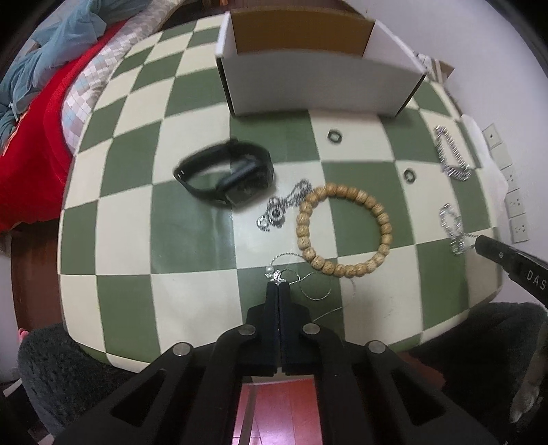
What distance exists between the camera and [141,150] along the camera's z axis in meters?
0.17

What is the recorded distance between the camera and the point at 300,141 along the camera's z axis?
0.17 meters

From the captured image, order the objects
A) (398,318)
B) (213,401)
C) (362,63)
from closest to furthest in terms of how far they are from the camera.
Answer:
(213,401) < (362,63) < (398,318)

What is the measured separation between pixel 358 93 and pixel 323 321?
201 mm

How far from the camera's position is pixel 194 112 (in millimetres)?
181

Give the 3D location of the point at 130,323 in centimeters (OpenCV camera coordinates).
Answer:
(-13.1, 8.2, 14.3)

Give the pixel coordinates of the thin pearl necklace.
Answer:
(301, 279)

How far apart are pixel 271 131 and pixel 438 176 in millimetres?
181

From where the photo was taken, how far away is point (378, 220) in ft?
0.52

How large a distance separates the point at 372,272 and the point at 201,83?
266 millimetres

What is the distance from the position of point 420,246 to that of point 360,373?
14.2 centimetres

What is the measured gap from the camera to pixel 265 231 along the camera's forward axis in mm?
159

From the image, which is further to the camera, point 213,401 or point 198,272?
point 198,272

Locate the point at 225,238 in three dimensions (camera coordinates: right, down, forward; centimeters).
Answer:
(-3.8, 0.5, 15.8)

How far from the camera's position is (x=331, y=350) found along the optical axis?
6.4 cm

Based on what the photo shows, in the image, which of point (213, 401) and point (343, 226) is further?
point (343, 226)

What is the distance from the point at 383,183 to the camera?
16.6 cm

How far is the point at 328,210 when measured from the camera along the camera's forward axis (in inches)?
6.37
